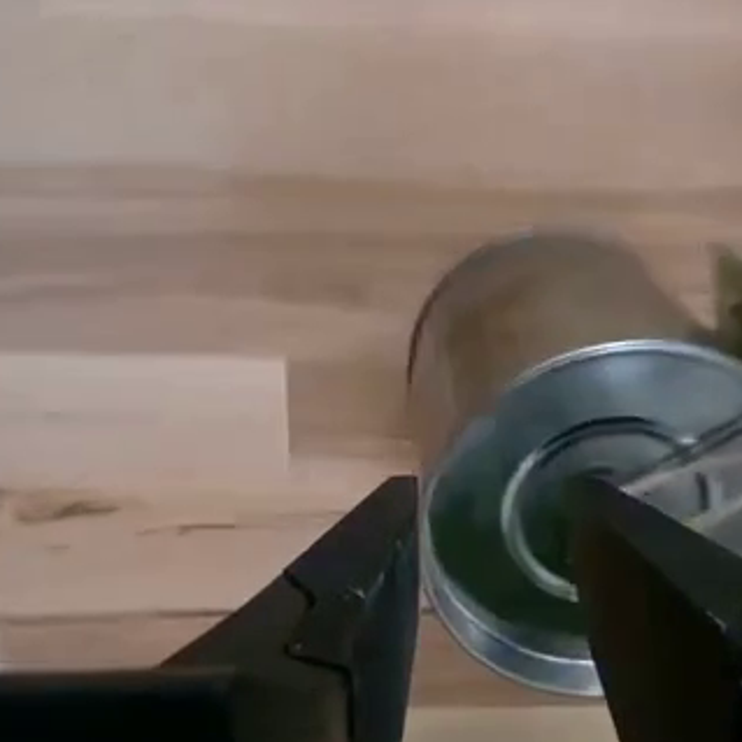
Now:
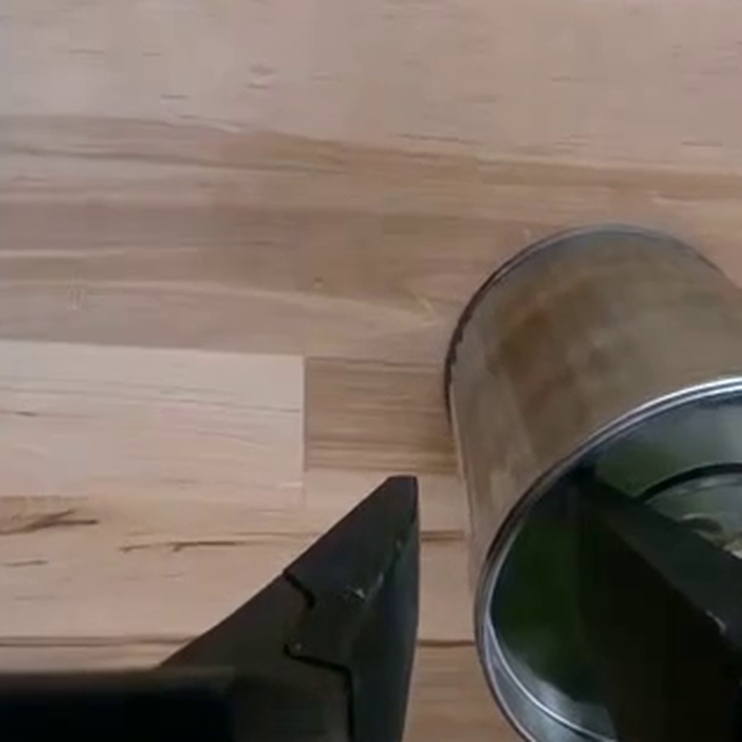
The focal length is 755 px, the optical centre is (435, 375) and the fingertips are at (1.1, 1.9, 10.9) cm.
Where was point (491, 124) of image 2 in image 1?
[438, 154]
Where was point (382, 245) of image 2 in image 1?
[351, 259]
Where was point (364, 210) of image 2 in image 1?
[333, 230]
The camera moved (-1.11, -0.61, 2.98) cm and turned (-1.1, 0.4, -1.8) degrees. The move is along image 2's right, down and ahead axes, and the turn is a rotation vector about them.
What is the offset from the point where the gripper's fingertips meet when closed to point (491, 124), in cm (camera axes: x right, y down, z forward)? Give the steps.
Match in image 1: (438, 154)
Lens distortion: small
Corrected for the turn = (438, 154) rotated by (1.1, -0.4, 1.8) degrees = (440, 138)
Disparity in x = 440 − 491 = -51 px
Pixels from centre = 440 − 435 = 5 px
Depth = (focal length × move right − pixels from centre × move ahead) / disparity = (755 × (-1.11) − 5 × 2.98) / (-51) = (-838.05 − 14.9) / (-51) = -852.95 / (-51) = 16.7 cm
Right of the camera = (x − centre x) × depth / focal length = (491 − 435) × 16.7 / 755 = 1.2 cm
Down from the camera = (y − centre y) × depth / focal length = (124 − 375) × 16.7 / 755 = -5.6 cm
From the fingertips = (right, down, depth) − fingertips = (1.2, -5.6, 16.7) − (1.1, 1.9, 10.9) = (0.1, -7.5, 5.8) cm
Is that point where the fingertips would close? no
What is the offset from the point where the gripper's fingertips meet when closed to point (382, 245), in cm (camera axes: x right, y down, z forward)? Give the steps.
Match in image 1: (351, 259)
Lens distortion: small
Corrected for the turn = (351, 259) rotated by (1.1, -0.4, 1.8) degrees = (349, 241)
Disparity in x = 349 − 382 = -33 px
Pixels from centre = 349 − 435 = -86 px
Depth = (focal length × move right − pixels from centre × move ahead) / disparity = (755 × (-1.11) − (-86) × 2.98) / (-33) = (-838.05 − (-256.28)) / (-33) = -581.77 / (-33) = 17.6 cm
Right of the camera = (x − centre x) × depth / focal length = (382 − 435) × 17.6 / 755 = -1.2 cm
Down from the camera = (y − centre y) × depth / focal length = (245 − 375) × 17.6 / 755 = -3.0 cm
From the fingertips = (right, down, depth) − fingertips = (-1.2, -3.0, 17.6) − (1.1, 1.9, 10.9) = (-2.3, -4.9, 6.7) cm
Is that point where the fingertips would close? no
